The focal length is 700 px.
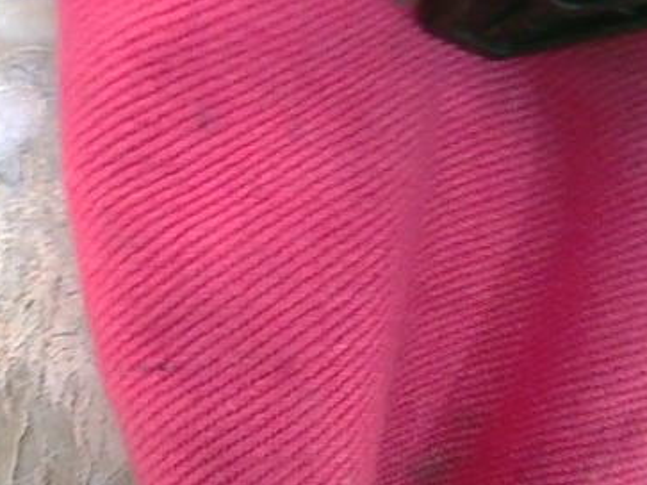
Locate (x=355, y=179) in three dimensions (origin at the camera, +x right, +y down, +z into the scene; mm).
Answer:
(4, -7, 84)

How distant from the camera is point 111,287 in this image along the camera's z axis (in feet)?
0.247

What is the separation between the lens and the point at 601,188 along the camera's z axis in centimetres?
10.3

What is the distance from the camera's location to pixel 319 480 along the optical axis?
0.075 metres

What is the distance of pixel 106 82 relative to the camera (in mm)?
78

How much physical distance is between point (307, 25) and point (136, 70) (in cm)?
2.0

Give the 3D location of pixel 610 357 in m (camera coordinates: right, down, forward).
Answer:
(0.039, 0.016, 0.098)

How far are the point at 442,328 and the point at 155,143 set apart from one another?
1.89 inches

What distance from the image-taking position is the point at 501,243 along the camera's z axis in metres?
0.103

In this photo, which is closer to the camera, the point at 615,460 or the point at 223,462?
the point at 223,462

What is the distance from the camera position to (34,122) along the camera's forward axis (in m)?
0.086

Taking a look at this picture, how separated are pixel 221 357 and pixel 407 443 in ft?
0.122

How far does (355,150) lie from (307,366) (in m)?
0.026

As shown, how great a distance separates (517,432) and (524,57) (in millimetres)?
52

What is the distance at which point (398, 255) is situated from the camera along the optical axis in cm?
8.8

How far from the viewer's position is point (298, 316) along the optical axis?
3.03 inches

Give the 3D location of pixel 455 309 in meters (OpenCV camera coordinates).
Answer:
(0.019, 0.010, 0.101)

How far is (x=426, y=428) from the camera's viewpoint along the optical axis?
9.9 cm

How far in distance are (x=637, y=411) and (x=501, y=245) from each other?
0.029m
